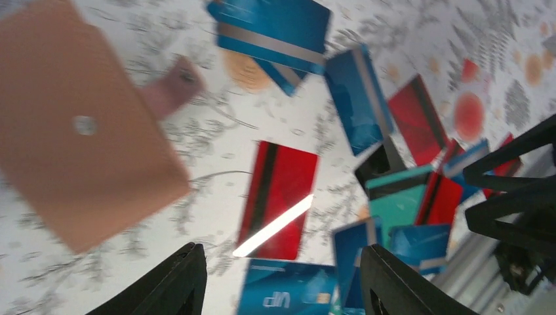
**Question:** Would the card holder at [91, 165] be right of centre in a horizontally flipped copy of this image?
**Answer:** yes

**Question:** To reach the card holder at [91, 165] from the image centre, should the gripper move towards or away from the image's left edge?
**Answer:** towards

